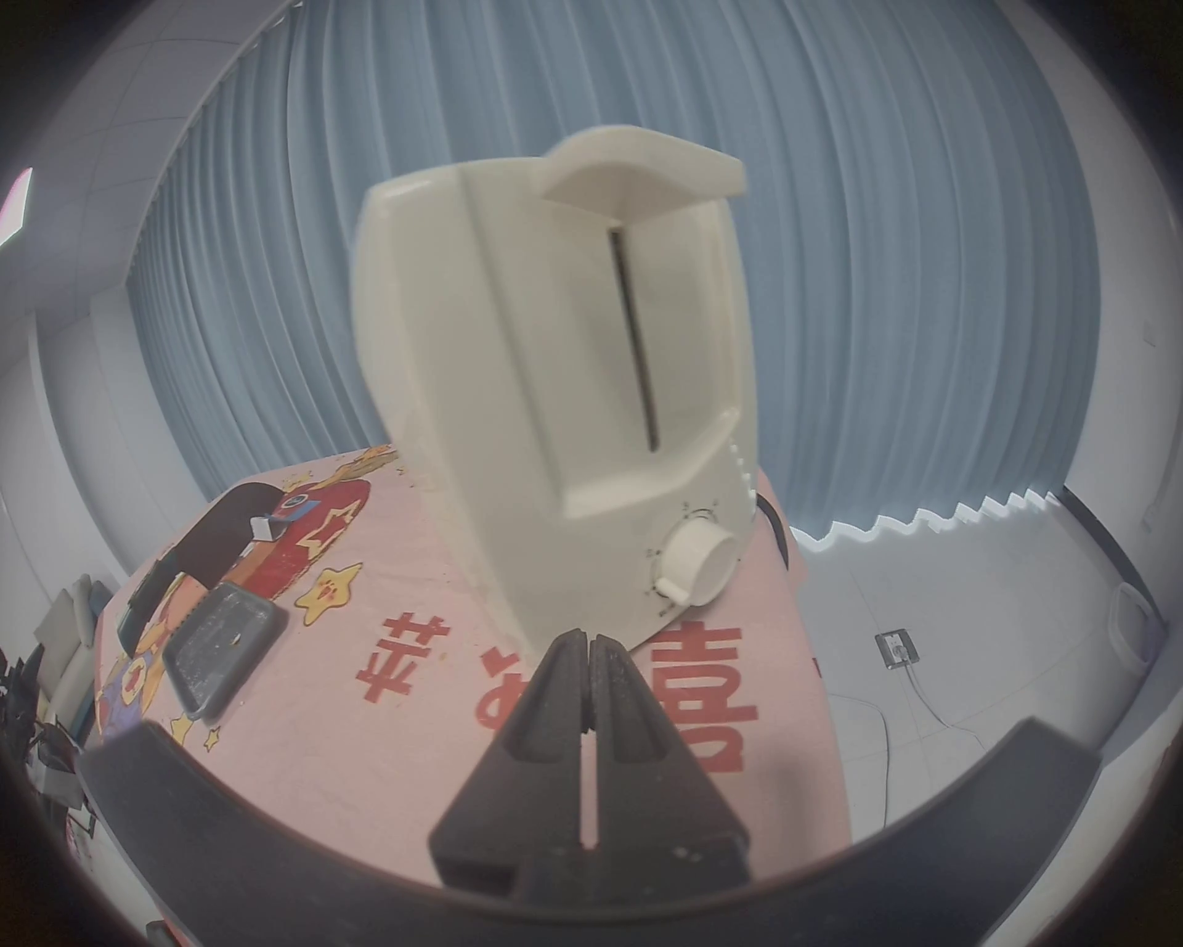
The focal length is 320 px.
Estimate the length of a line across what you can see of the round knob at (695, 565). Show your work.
Physical size: about 3.0 cm
Edges: (676, 604), (716, 523)
Apparent size = sqrt((716 - 676)^2 + (604 - 523)^2) = 90 px
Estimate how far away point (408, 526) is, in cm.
24.1
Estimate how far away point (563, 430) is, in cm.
7.5
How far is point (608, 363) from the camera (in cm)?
7.8
